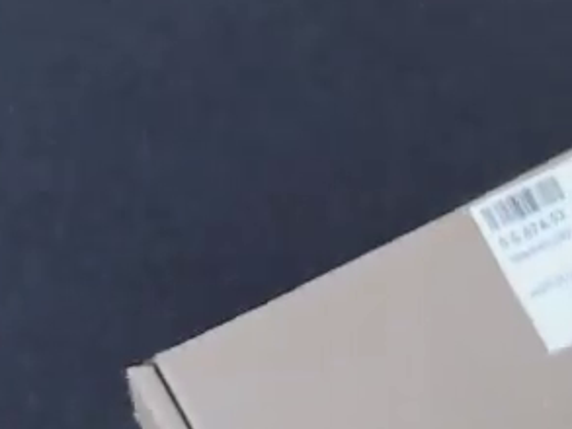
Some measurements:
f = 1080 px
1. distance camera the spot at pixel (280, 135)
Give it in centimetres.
38.4 centimetres.
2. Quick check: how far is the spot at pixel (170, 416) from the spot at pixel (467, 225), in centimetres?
9.1 centimetres.
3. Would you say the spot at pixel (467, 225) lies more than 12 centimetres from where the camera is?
Yep.
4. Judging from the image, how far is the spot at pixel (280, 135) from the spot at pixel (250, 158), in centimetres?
1.4 centimetres.
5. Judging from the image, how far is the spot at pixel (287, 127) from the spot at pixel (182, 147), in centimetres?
3.8 centimetres.
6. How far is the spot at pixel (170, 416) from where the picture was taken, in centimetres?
25.4 centimetres.
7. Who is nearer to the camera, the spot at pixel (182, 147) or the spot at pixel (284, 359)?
The spot at pixel (284, 359).
